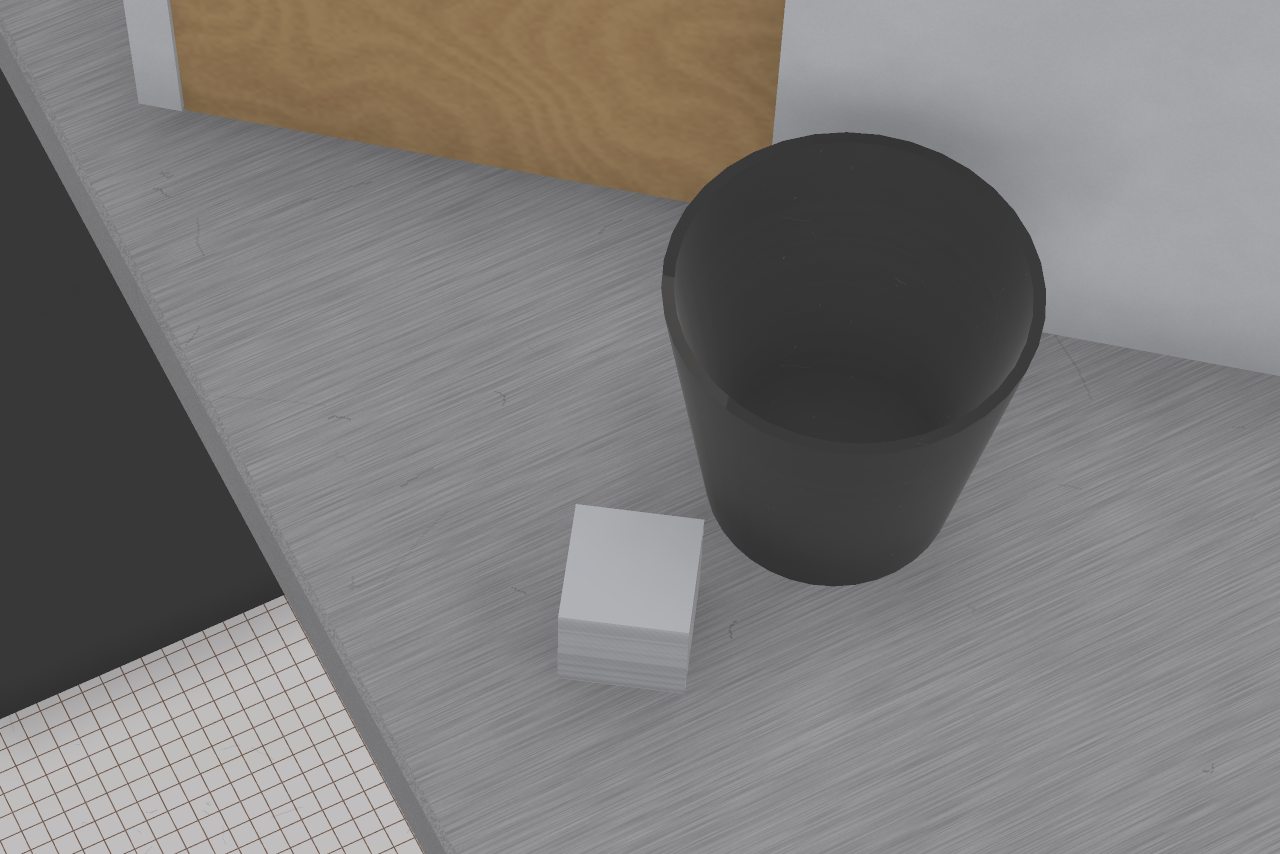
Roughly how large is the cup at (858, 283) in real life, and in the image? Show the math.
Actual span: about 11.1 cm
Edges: (725, 532), (931, 149)
Span in pixels = sqrt((931 - 725)^2 + (532 - 149)^2) = 435 px
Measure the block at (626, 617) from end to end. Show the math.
Actual span: about 4.4 cm
Edges: (618, 685), (639, 512)
Span in pixels = sqrt((639 - 618)^2 + (685 - 512)^2) = 174 px
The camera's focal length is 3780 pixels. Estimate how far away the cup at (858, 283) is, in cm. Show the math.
Distance = focal length * actual span / span in pixels = 3780 * 11.1 / 435 = 96.5 cm
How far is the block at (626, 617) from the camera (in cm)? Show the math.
Distance = focal length * actual span / span in pixels = 3780 * 4.4 / 174 = 95.6 cm
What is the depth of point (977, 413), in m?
0.879
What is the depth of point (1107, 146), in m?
0.922
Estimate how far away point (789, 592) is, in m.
0.954
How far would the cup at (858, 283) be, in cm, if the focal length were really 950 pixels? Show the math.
Distance = focal length * actual span / span in pixels = 950 * 11.1 / 435 = 24.2 cm
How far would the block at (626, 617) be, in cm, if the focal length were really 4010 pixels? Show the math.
Distance = focal length * actual span / span in pixels = 4010 * 4.4 / 174 = 101.4 cm
